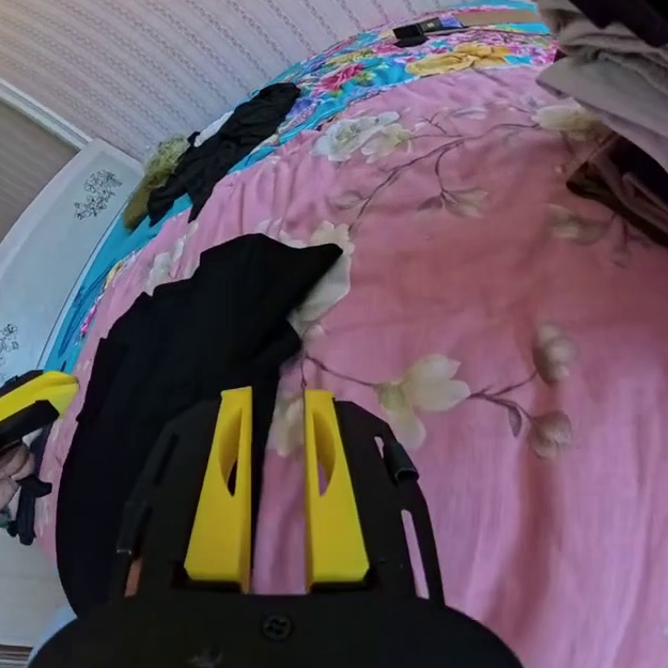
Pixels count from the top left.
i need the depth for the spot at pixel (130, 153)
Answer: Measured from the camera, the spot at pixel (130, 153) is 56 inches away.
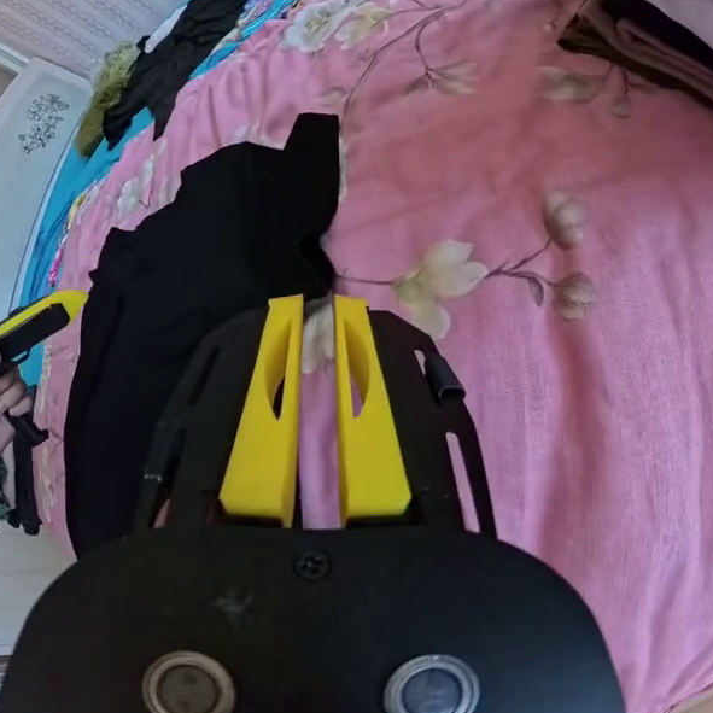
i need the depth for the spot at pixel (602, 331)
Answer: Measured from the camera, the spot at pixel (602, 331) is 6 inches away.
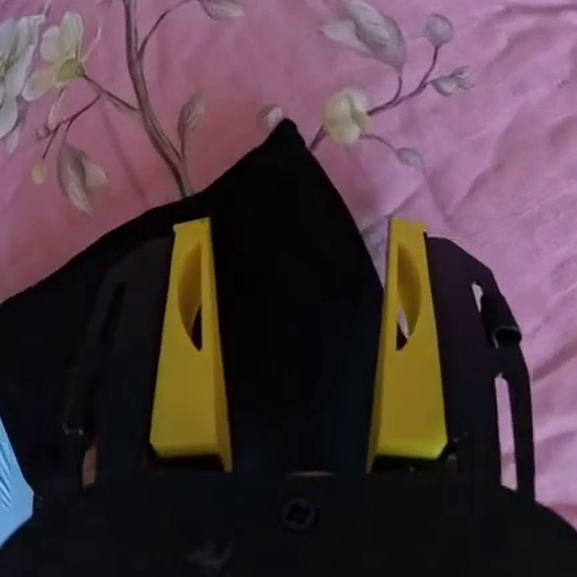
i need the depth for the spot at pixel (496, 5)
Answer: Measured from the camera, the spot at pixel (496, 5) is 6 inches away.
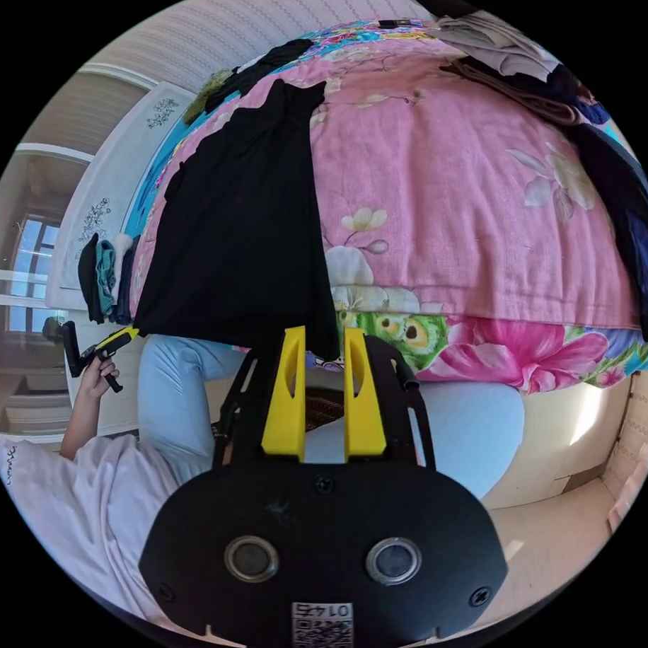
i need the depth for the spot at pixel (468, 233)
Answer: Measured from the camera, the spot at pixel (468, 233) is 5 inches away.
